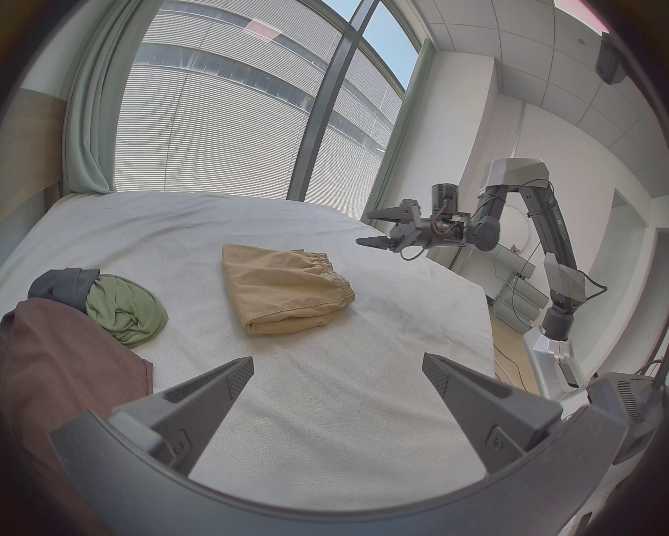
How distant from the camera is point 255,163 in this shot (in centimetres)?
112.6

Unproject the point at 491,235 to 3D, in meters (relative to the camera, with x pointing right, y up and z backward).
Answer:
(0.297, 0.062, -0.270)

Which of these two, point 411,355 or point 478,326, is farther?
point 478,326

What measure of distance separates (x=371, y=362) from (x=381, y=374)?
0.026m

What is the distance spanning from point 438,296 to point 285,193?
138.3 cm

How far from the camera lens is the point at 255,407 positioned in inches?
6.41

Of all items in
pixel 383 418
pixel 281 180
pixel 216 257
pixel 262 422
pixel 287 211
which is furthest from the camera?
pixel 281 180

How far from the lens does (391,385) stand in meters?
0.242

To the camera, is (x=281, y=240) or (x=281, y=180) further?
(x=281, y=180)

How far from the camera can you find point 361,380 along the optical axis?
9.35 inches

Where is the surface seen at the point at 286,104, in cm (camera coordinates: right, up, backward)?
(-35.0, 120.5, -101.5)

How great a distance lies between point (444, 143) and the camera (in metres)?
1.519

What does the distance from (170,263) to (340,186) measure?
5.450ft

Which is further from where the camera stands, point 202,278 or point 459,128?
point 459,128

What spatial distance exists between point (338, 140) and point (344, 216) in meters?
0.705

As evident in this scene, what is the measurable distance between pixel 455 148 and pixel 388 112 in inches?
31.89

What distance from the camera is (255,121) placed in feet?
3.118

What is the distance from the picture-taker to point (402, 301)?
0.474 meters

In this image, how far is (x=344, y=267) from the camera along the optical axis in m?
0.548

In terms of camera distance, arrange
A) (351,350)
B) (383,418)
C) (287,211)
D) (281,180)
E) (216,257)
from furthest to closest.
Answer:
1. (281,180)
2. (287,211)
3. (216,257)
4. (351,350)
5. (383,418)

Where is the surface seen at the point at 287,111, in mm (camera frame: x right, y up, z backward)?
(-344, 1168, -1055)

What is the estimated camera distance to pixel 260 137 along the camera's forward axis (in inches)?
41.05

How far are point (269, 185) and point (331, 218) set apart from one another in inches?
24.53
